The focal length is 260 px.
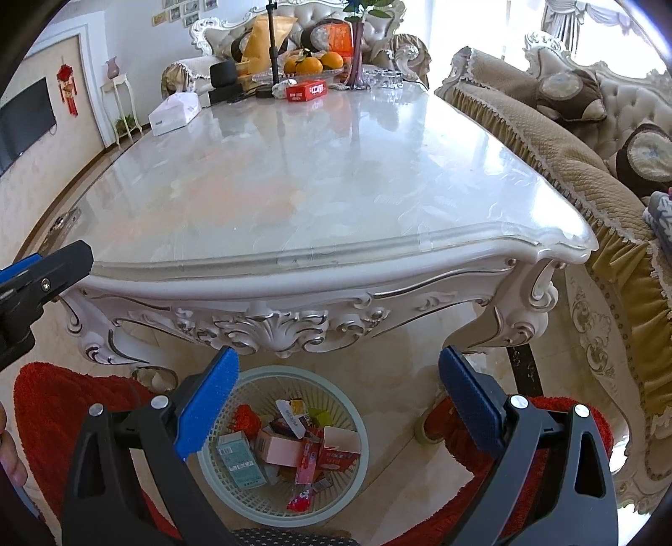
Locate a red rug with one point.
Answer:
(72, 403)

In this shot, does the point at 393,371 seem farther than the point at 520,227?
Yes

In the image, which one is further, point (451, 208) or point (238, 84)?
point (238, 84)

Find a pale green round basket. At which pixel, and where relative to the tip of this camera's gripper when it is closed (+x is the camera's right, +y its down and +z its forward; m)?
(361, 441), offset (0.029, 0.186, 0.166)

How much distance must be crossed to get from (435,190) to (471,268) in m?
0.090

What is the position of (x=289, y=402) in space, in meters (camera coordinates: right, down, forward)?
(-0.082, 0.204, 0.377)

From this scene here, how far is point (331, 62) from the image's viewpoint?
0.549m

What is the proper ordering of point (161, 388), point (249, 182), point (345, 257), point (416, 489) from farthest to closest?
point (161, 388), point (416, 489), point (249, 182), point (345, 257)

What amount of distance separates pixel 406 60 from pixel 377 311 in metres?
1.534

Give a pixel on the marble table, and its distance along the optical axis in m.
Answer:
[303,177], 0.225 m

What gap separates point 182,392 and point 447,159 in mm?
313

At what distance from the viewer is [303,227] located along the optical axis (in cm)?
17.9

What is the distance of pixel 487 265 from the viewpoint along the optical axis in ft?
0.793

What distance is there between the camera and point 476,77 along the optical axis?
920mm

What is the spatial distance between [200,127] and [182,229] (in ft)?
1.136

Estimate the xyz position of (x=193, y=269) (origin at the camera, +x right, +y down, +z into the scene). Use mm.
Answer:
(-103, -5, 161)

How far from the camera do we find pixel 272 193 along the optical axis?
20.8cm

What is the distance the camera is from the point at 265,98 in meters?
0.497

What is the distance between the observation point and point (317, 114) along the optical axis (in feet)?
1.210

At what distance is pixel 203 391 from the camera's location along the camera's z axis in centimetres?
7.4
